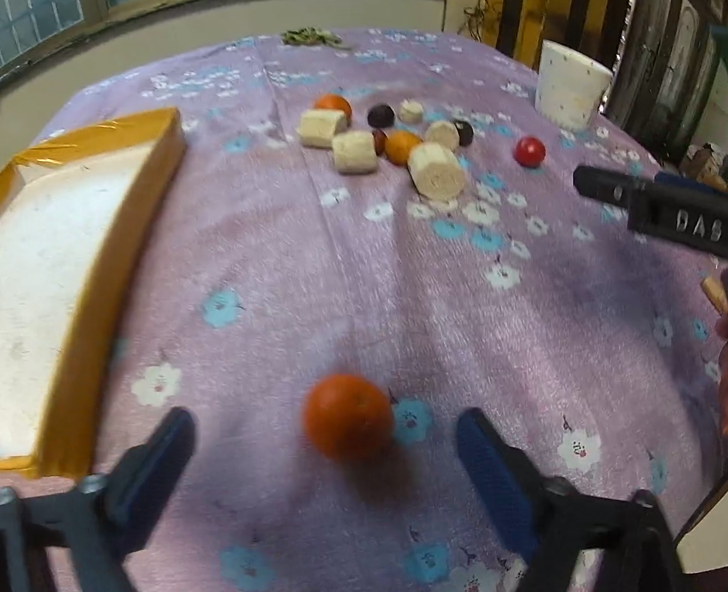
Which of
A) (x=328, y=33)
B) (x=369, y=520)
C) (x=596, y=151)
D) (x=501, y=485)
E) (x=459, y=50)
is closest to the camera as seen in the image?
(x=501, y=485)

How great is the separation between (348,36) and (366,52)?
5.75 inches

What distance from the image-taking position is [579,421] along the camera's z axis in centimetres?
14.6

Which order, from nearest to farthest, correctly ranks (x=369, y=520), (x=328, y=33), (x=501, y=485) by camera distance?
(x=501, y=485), (x=369, y=520), (x=328, y=33)

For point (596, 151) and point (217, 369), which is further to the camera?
point (596, 151)

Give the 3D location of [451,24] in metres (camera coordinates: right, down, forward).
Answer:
(0.426, -1.199, 1.179)

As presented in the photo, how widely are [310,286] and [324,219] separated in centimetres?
5.4

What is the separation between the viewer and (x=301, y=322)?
17.2cm

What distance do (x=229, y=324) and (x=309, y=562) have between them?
0.12m

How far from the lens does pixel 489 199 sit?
9.59 inches

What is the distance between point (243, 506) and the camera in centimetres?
11.6

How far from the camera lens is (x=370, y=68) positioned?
16.80 inches

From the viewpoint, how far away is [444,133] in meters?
0.27

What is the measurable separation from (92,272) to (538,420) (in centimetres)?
22.9

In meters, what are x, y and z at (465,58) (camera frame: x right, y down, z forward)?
(0.196, -0.430, 0.515)

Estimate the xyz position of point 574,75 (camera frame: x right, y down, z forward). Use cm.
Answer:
(26.1, -26.3, 30.2)

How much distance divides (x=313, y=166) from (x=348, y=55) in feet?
1.20

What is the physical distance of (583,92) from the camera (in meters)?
0.32

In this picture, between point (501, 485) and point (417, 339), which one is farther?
point (417, 339)

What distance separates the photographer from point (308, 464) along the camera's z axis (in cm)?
13.0

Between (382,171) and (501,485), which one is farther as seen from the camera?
(382,171)

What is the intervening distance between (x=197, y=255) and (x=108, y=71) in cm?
131.8

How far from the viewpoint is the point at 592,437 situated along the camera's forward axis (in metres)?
0.14
